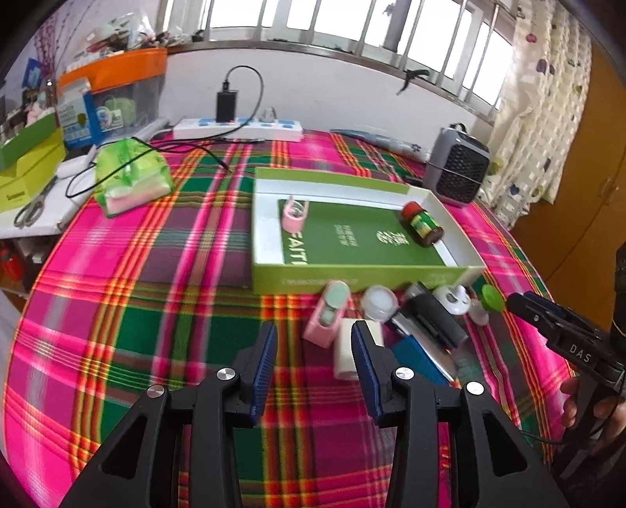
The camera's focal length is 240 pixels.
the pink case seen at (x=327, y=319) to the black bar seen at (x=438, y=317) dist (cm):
9
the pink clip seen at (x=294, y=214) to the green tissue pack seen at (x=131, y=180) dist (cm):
19
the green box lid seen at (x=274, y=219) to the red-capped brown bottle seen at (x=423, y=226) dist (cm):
17
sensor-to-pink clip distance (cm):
24
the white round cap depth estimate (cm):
18
